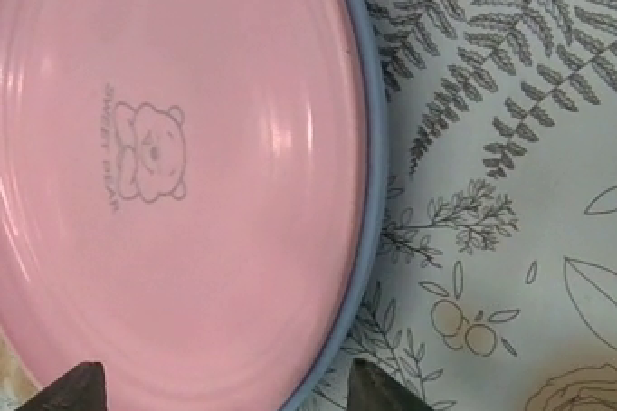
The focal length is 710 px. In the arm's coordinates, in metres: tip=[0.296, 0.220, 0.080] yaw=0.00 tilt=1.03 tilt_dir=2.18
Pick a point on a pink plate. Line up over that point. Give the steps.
Pink plate: at (156, 134)
Where the gripper would land: (330, 354)
Offset right in the image ≈ -0.080 m
Offset up in the image ≈ 0.061 m
Image right, in the arm's axes = (cos(yaw), sin(yaw)) = (cos(0.00), sin(0.00)) = (1.000, 0.000)
Image up, in the arm's axes = (-sin(yaw), cos(yaw)) = (0.000, 1.000)
Move = offset right · image right + offset up · image up = -0.080 · (1.000, 0.000) + 0.061 · (0.000, 1.000) = (-0.080, 0.061) m
Target = tip + move = (0.296, 0.220) + (-0.080, 0.061) = (0.216, 0.281) m
Distance to move = √((-0.080)² + 0.061²) = 0.101 m
Already lined up (within 0.02 m)? 0.101 ≥ 0.02, so no
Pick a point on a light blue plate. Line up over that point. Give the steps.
Light blue plate: at (370, 57)
Where the gripper would land: (330, 354)
Offset right in the image ≈ 0.011 m
Offset up in the image ≈ 0.070 m
Image right, in the arm's axes = (cos(yaw), sin(yaw)) = (cos(0.00), sin(0.00)) = (1.000, 0.000)
Image up, in the arm's axes = (-sin(yaw), cos(yaw)) = (0.000, 1.000)
Move = offset right · image right + offset up · image up = 0.011 · (1.000, 0.000) + 0.070 · (0.000, 1.000) = (0.011, 0.070) m
Target = tip + move = (0.296, 0.220) + (0.011, 0.070) = (0.307, 0.290) m
Distance to move = √(0.011² + 0.070²) = 0.071 m
Already lined up (within 0.02 m)? 0.071 ≥ 0.02, so no
